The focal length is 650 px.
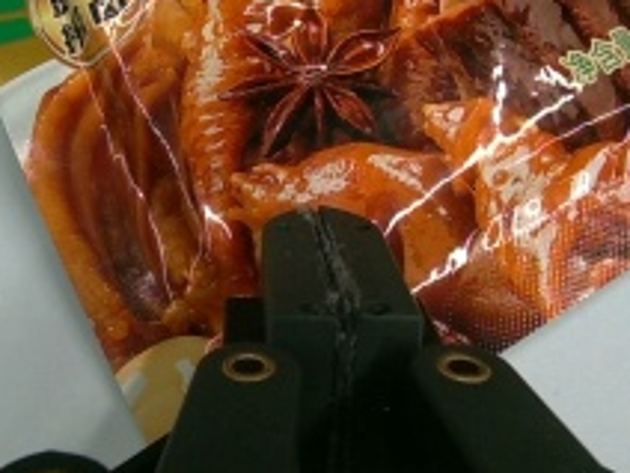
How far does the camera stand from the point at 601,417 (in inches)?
4.53

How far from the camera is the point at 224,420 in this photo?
0.060 metres

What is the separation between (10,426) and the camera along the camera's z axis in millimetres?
102

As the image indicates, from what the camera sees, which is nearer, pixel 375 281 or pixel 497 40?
pixel 375 281

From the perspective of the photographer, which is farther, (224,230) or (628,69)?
(628,69)

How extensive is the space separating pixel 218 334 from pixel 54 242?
3.4 cm

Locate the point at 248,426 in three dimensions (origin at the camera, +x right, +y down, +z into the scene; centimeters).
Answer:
(-0.6, 1.8, 5.9)

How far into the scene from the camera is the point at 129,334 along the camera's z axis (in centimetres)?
10.9

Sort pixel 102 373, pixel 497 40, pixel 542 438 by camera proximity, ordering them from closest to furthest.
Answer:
pixel 542 438 < pixel 102 373 < pixel 497 40

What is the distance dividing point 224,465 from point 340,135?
74mm

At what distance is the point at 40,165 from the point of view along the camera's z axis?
4.44 inches

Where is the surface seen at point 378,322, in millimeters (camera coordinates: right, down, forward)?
(7, 10, 74)

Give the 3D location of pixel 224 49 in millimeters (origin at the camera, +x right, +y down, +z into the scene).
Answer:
(-17, -35, 119)

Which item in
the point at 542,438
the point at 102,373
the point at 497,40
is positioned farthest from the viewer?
the point at 497,40

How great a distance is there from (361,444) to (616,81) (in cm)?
9.4

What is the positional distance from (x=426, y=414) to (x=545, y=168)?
71 mm

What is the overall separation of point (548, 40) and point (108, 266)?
0.095 m

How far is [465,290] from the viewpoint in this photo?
11.6cm

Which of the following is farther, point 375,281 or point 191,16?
point 191,16

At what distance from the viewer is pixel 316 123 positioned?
4.59 inches

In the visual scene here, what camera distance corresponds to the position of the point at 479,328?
0.116m

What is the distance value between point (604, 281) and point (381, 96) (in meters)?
0.053

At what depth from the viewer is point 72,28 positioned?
0.119m
